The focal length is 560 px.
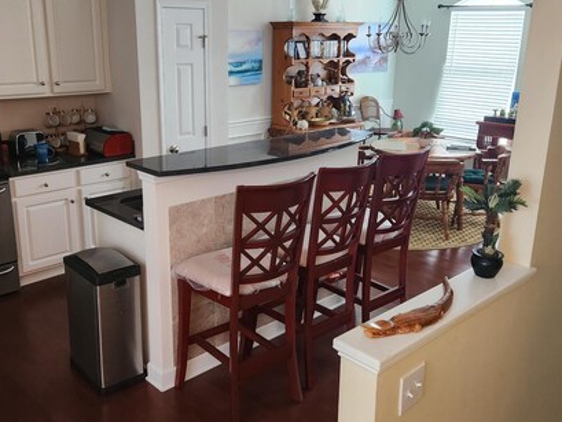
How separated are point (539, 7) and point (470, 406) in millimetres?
1223

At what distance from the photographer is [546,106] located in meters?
1.73

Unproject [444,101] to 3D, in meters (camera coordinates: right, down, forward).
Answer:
(2.23, -1.51, 7.73)

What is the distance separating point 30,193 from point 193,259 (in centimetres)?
184

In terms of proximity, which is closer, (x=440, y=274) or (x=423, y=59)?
(x=440, y=274)

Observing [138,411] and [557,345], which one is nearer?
[557,345]

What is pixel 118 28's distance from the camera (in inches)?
171

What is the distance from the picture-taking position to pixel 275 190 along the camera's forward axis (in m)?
2.43

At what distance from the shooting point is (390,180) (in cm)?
312

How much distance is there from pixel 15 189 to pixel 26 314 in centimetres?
88

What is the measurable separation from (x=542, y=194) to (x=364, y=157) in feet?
12.0

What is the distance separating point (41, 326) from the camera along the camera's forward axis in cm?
356

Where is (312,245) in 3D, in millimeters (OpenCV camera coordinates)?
(157, 172, 2838)

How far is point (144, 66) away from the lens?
4303 mm

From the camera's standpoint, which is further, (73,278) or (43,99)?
(43,99)

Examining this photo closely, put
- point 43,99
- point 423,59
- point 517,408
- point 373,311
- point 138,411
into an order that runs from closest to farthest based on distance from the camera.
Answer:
point 517,408 < point 138,411 < point 373,311 < point 43,99 < point 423,59

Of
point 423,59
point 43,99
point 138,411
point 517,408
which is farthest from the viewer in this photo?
point 423,59

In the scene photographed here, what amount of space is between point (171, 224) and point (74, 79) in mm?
2214

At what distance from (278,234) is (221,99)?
2.73 m

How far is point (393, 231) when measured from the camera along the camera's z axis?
3.27 meters

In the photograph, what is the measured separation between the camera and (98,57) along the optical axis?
4447 mm

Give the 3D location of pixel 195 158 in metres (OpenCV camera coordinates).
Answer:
(-0.45, -0.28, 2.93)

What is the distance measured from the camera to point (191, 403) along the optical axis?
112 inches
